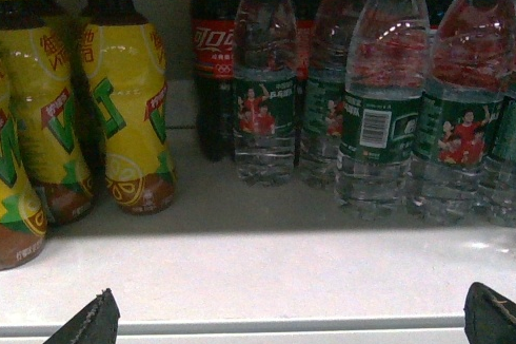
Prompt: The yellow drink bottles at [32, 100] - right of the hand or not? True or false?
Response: false

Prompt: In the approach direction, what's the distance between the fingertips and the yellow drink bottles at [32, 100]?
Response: I'd say 24.8 centimeters.

